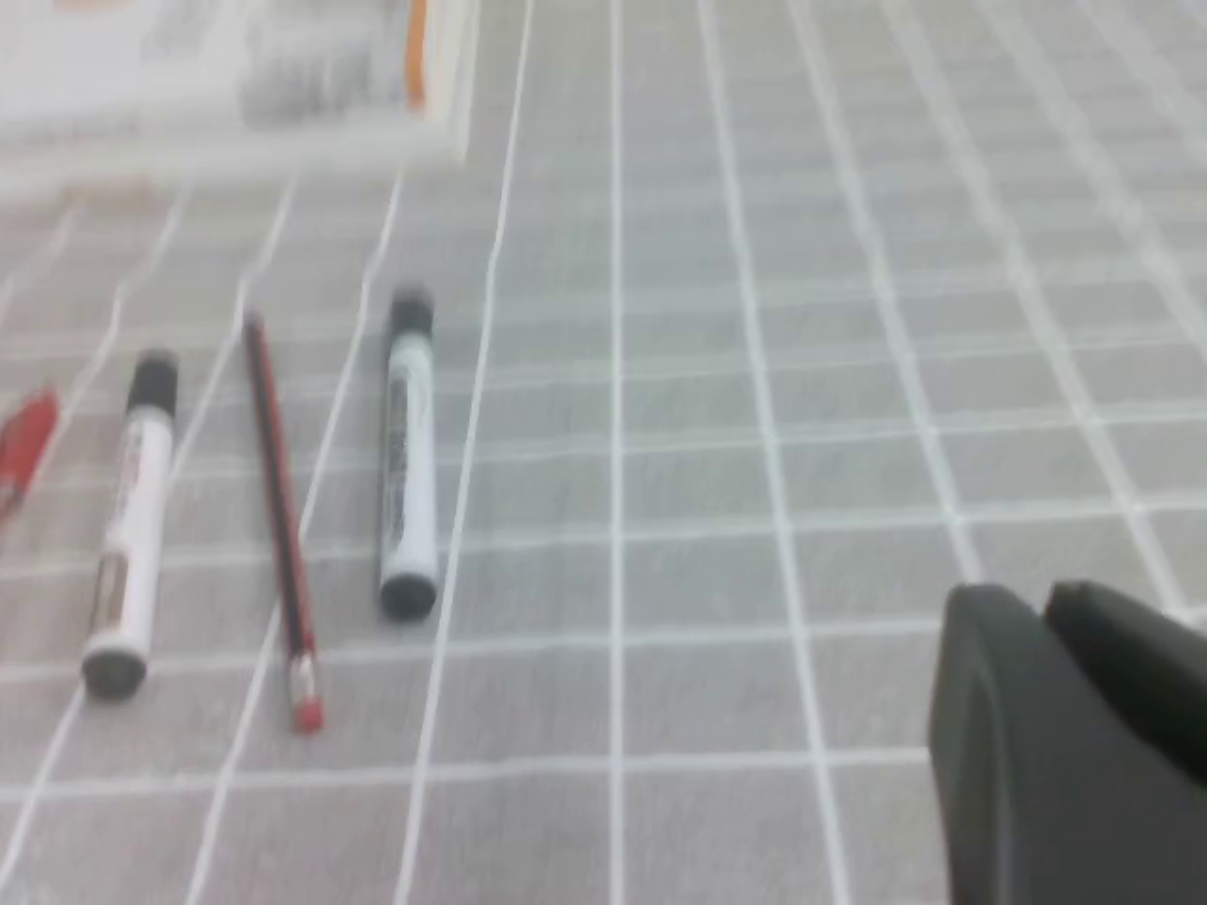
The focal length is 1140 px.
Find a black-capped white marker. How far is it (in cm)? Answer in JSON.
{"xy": [408, 457], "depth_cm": 34.4}
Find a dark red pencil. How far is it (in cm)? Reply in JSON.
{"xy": [291, 570], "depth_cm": 32.8}
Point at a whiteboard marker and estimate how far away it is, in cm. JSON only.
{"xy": [127, 575], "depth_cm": 31.7}
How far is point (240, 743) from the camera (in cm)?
28.6
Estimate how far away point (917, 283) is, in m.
0.41
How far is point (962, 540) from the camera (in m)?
0.32
